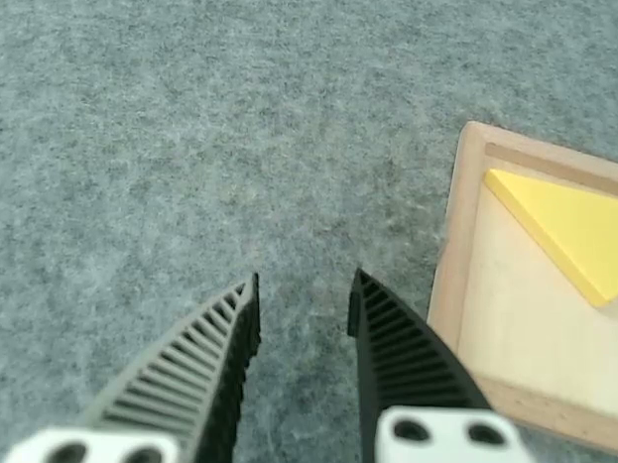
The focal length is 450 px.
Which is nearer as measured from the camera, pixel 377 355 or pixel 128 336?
pixel 377 355

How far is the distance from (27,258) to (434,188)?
163 millimetres

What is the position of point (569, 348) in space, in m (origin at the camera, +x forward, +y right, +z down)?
(0.168, 0.097, 0.044)

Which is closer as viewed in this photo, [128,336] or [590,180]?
[128,336]

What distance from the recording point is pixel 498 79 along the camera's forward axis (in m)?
0.231

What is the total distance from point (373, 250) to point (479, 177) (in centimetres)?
5.6

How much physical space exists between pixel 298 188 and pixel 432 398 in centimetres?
12.0

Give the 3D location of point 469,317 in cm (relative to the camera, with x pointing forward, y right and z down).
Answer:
(16.9, 6.0, 3.2)

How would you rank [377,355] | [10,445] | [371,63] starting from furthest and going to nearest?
[371,63] → [10,445] → [377,355]

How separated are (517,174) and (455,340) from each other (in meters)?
0.079

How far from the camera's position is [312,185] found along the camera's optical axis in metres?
0.190

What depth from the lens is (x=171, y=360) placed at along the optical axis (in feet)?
0.319

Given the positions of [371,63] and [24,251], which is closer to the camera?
[24,251]

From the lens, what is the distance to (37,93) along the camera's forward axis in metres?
0.194

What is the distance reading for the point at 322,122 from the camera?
206mm

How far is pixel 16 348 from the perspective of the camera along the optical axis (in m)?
0.149

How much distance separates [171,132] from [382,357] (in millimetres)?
142

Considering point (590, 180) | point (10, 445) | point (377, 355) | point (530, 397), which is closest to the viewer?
point (377, 355)

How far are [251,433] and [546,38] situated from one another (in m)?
0.251

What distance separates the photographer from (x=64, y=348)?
15.0cm

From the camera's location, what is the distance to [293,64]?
0.219 metres

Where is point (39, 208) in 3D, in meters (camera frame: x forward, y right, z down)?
(0.169, -0.102, -0.009)

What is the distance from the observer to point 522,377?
0.161m
